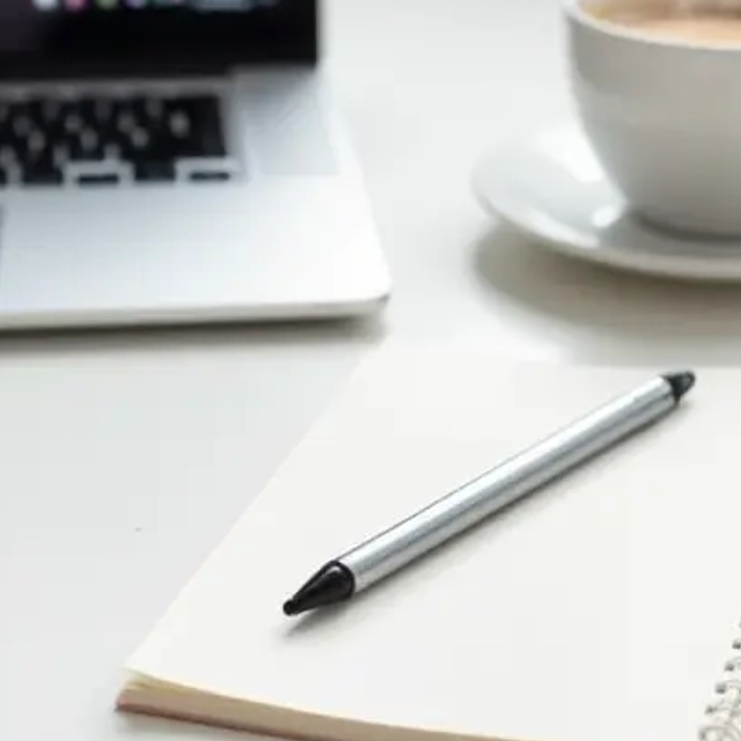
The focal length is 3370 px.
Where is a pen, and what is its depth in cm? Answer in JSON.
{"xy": [490, 491], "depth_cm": 82.8}
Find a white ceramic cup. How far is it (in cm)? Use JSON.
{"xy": [738, 94], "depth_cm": 97.5}
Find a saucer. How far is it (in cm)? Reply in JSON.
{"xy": [635, 245], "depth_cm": 99.9}
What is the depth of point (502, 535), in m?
0.822
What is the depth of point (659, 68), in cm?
97.9
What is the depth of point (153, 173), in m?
1.038
